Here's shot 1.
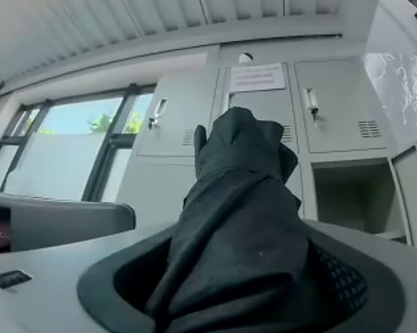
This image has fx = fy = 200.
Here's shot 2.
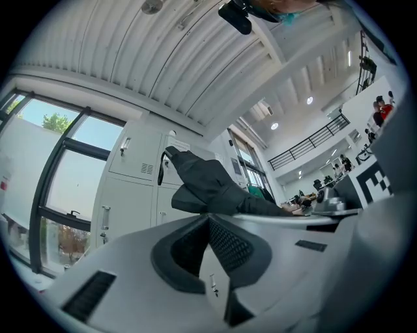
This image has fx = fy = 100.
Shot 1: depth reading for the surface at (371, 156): 18.4 inches
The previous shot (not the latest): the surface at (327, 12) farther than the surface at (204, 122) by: 20.0 inches
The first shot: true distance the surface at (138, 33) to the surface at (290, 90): 72.4 inches
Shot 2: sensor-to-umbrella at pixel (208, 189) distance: 5.1 inches
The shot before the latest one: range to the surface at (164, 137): 28.0 inches
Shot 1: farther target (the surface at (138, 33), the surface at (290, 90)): the surface at (138, 33)
